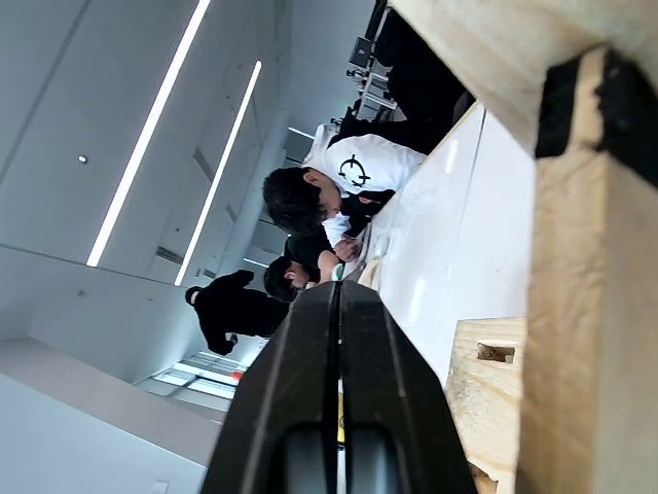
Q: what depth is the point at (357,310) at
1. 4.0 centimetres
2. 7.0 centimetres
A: 2
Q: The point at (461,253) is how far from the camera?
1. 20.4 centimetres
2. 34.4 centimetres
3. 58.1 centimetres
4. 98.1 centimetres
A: 2
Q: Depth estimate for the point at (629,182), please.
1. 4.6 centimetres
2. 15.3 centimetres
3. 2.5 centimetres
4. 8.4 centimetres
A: 1
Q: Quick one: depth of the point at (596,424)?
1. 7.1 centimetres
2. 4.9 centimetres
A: 2
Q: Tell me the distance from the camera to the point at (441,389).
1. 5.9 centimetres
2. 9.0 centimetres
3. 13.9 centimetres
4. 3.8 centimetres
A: 1
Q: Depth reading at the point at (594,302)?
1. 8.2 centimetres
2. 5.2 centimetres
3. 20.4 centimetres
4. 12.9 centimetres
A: 2
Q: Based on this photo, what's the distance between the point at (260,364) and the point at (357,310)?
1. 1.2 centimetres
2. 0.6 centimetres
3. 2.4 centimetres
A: 3
